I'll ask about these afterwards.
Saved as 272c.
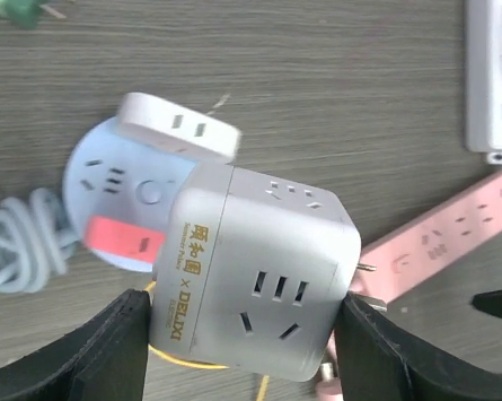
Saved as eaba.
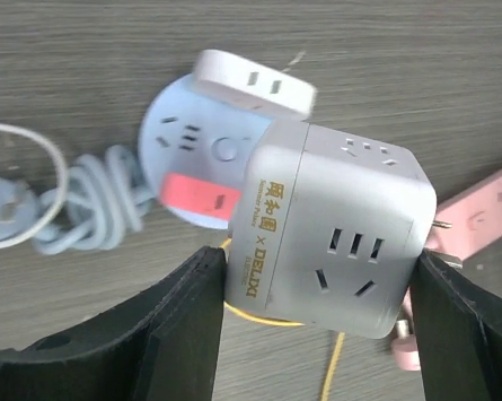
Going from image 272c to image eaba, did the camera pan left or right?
left
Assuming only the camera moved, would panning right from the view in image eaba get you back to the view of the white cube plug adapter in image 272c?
yes
